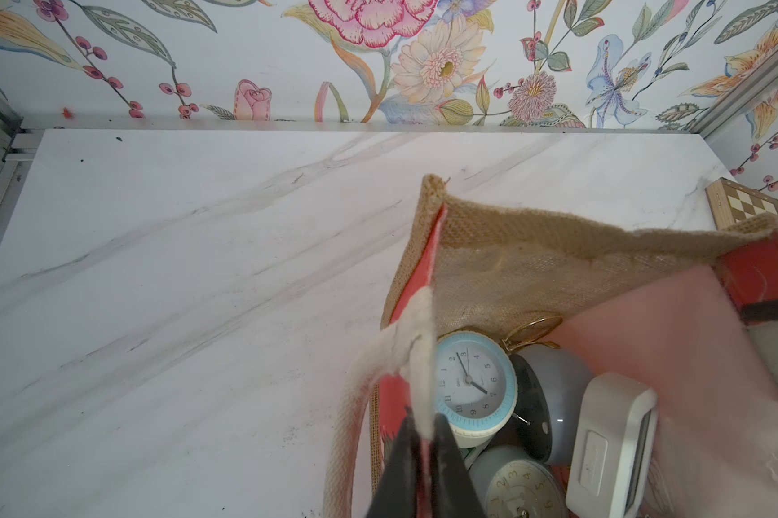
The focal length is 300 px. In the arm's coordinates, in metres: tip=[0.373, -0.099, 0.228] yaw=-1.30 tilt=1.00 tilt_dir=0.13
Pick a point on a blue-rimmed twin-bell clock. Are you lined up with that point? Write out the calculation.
Blue-rimmed twin-bell clock: at (472, 382)
Spot straight below the gripper: (376, 443)
Gap right in the image ≈ 0.071 m
Gap up in the image ≈ 0.040 m
Image right, in the arm's axes = (cos(yaw), sin(yaw)) = (cos(-1.30), sin(-1.30)) = (0.267, -0.964)
Image up, in the arm's axes = (-sin(yaw), cos(yaw)) = (0.964, 0.267)
Move = gap right * image right + gap up * image up = 0.071 * (0.267, -0.964) + 0.040 * (0.964, 0.267) = (0.058, -0.058) m
Goal = tip + move = (0.373, -0.099) + (0.058, -0.058) = (0.431, -0.157) m
Length of the move = sqrt(0.058^2 + (-0.058)^2) = 0.082 m
Lined up (within 0.02 m)? 0.082 >= 0.02, so no
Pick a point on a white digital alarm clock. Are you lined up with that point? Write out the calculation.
White digital alarm clock: at (610, 448)
Spot straight below the gripper: (376, 443)
Gap right in the image ≈ 0.121 m
Gap up in the image ≈ -0.004 m
Image right, in the arm's axes = (cos(yaw), sin(yaw)) = (cos(-1.30), sin(-1.30)) = (0.267, -0.964)
Image up, in the arm's axes = (-sin(yaw), cos(yaw)) = (0.964, 0.267)
Move = gap right * image right + gap up * image up = 0.121 * (0.267, -0.964) + (-0.004) * (0.964, 0.267) = (0.028, -0.118) m
Goal = tip + move = (0.373, -0.099) + (0.028, -0.118) = (0.401, -0.217) m
Length of the move = sqrt(0.028^2 + (-0.118)^2) = 0.121 m
Lined up (within 0.02 m)? 0.121 >= 0.02, so no
